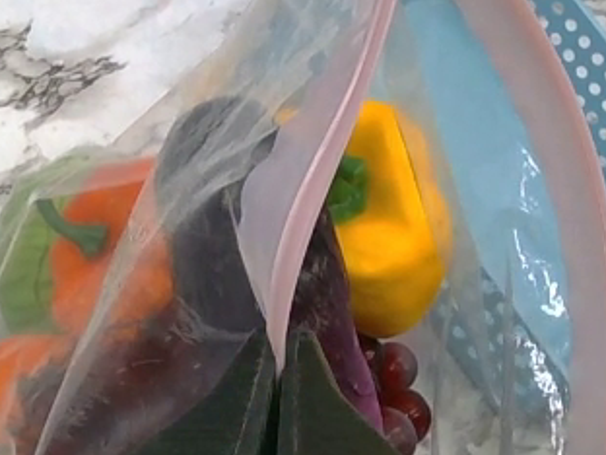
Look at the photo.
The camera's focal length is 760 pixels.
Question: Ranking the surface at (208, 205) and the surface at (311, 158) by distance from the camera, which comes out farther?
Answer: the surface at (208, 205)

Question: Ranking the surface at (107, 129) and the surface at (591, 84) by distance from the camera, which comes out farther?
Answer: the surface at (591, 84)

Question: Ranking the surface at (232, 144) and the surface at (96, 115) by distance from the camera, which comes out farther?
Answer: the surface at (96, 115)

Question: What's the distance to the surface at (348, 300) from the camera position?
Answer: 7.5 inches

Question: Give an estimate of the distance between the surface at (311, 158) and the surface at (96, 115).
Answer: 12.8 inches

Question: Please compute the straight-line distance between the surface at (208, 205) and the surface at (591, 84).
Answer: 16.7 inches

